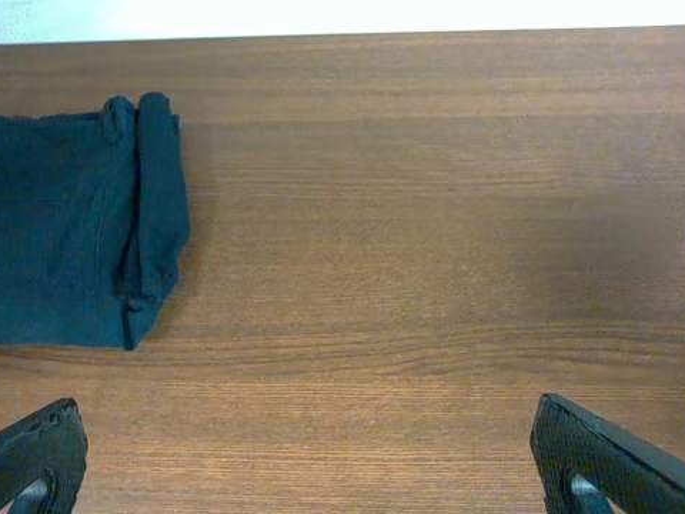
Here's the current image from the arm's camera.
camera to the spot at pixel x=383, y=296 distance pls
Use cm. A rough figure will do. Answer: Approx. 40 cm
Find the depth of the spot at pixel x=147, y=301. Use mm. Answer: Approx. 352 mm
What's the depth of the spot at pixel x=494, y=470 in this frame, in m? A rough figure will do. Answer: Approx. 0.33 m
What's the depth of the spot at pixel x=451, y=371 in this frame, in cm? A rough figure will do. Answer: Approx. 37 cm
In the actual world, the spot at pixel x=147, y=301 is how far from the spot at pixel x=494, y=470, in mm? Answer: Approx. 284 mm
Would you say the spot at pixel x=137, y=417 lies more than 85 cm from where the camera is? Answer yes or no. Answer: No
